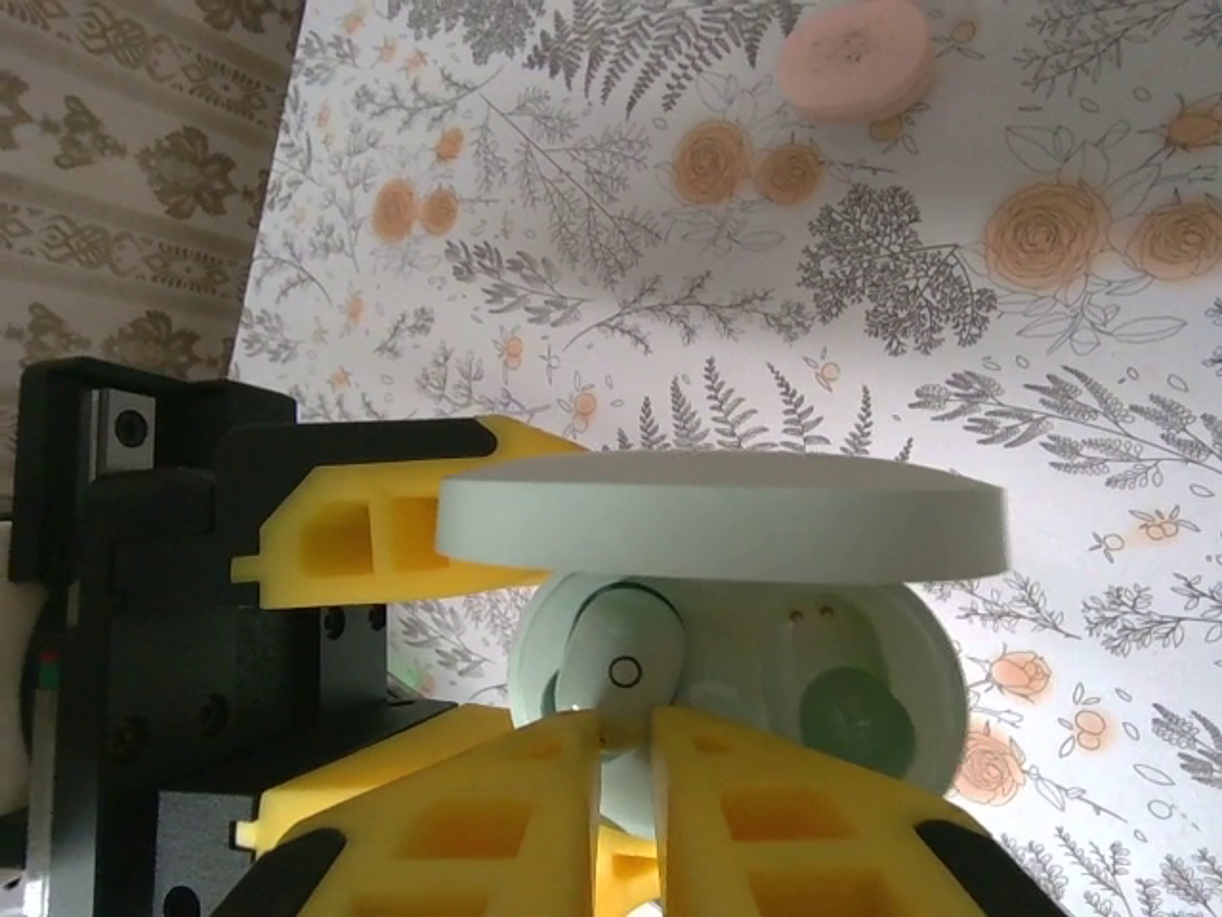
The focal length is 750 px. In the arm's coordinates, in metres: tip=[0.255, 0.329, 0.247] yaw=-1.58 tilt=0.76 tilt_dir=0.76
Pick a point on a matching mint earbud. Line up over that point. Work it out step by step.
Matching mint earbud: at (627, 660)
Spot straight below the gripper: (628, 740)
Gap right in the image ≈ 0.001 m
Gap up in the image ≈ 0.010 m
Image right, in the arm's axes = (cos(yaw), sin(yaw)) = (cos(-1.58), sin(-1.58)) = (-0.009, -1.000)
Image up, in the arm's axes = (-sin(yaw), cos(yaw)) = (1.000, -0.009)
Move = gap right × image right + gap up × image up = 0.001 × (-0.009, -1.000) + 0.010 × (1.000, -0.009) = (0.010, -0.001) m
Target = tip + move = (0.255, 0.329) + (0.010, -0.001) = (0.265, 0.328) m
Length of the move = √(0.010² + (-0.001)²) = 0.010 m
Lined up before the move (within 0.02 m)? 0.010 < 0.02, so yes
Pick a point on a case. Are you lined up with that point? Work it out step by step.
Case: at (755, 640)
Spot straight below the gripper: (628, 740)
Gap right in the image ≈ 0.014 m
Gap up in the image ≈ 0.012 m
Image right, in the arm's axes = (cos(yaw), sin(yaw)) = (cos(-1.58), sin(-1.58)) = (-0.009, -1.000)
Image up, in the arm's axes = (-sin(yaw), cos(yaw)) = (1.000, -0.009)
Move = gap right × image right + gap up × image up = 0.014 × (-0.009, -1.000) + 0.012 × (1.000, -0.009) = (0.012, -0.014) m
Target = tip + move = (0.255, 0.329) + (0.012, -0.014) = (0.267, 0.315) m
Length of the move = √(0.012² + (-0.014)²) = 0.018 m
Lined up (within 0.02 m)? 0.018 < 0.02, so yes
